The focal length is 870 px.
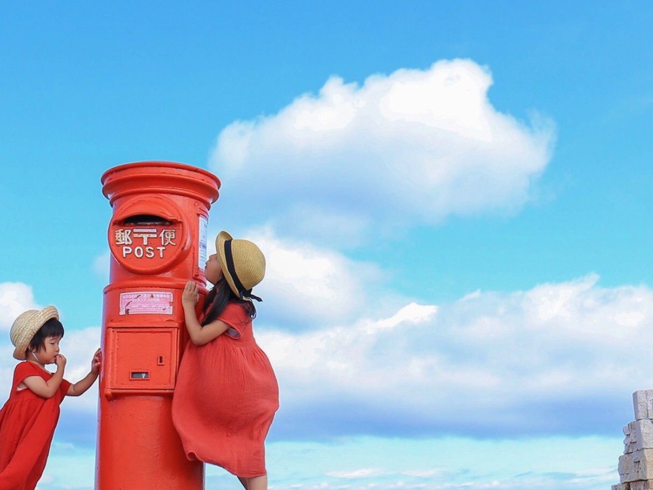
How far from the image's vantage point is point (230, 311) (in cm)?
526

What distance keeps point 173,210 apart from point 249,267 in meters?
0.62

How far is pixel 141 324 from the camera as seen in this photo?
5.30 meters

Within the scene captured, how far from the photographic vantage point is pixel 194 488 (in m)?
5.30

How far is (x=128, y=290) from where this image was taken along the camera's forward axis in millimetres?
5369

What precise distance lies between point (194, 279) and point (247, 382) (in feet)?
2.43

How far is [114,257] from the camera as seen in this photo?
5.52 m

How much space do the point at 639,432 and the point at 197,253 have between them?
14.2 ft

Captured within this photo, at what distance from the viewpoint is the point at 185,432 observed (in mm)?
5144

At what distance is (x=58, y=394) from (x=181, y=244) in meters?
1.23

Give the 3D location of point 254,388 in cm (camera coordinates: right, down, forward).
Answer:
(-43, 86, 526)

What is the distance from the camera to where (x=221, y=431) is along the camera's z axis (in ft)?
17.3

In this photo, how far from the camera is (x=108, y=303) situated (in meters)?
5.48

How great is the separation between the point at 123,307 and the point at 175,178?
86cm

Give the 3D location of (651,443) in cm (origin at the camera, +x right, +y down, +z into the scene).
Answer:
(279, 171, 736)

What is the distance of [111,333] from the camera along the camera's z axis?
17.5ft

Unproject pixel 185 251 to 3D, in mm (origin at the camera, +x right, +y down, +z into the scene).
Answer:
(-872, 41, 5418)

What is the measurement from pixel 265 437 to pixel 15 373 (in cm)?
161
